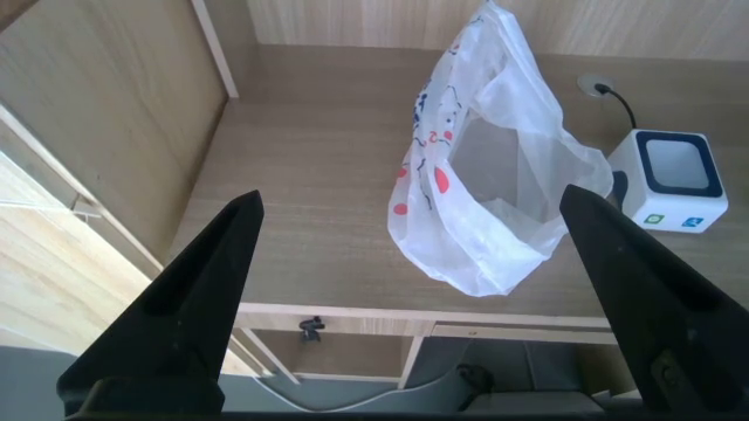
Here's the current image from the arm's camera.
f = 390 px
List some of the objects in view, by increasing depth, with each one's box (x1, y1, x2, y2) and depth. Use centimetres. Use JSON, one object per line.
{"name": "white cube device", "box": [609, 130, 728, 233], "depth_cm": 44.4}
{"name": "small black clamp", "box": [300, 316, 325, 343], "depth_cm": 46.1}
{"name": "white plastic bag", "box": [389, 1, 612, 296], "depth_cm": 52.0}

